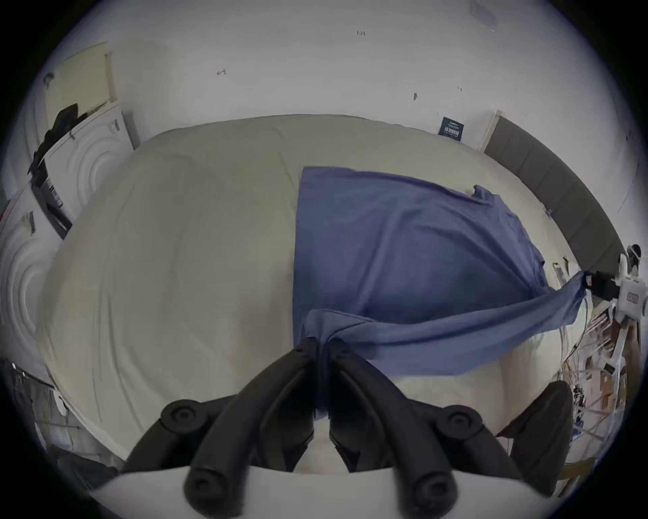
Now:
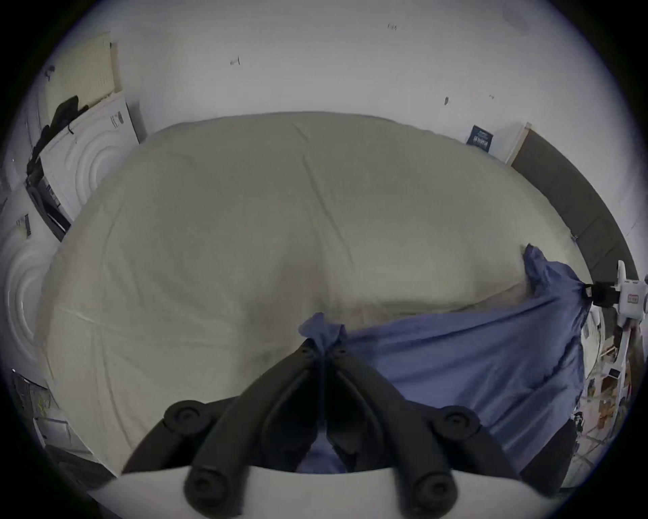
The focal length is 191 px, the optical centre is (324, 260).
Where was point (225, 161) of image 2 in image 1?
[217, 158]
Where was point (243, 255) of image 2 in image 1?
[232, 220]
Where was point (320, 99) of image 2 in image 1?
[298, 103]
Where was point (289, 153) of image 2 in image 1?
[269, 150]
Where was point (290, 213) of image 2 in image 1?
[267, 191]
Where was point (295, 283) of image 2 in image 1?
[269, 235]
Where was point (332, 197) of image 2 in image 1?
[300, 179]
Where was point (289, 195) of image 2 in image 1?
[267, 180]
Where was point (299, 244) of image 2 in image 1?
[274, 210]
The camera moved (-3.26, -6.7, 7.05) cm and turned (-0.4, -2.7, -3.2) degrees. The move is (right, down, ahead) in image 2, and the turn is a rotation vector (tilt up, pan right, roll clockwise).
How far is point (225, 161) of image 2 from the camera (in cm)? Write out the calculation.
Same point in image 1: (217, 158)
Lens distortion: too large to triangulate
Estimated depth ≈ 34.2 cm
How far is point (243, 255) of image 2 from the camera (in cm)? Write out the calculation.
Same point in image 1: (232, 220)
Lens distortion: too large to triangulate
Estimated depth ≈ 21.4 cm
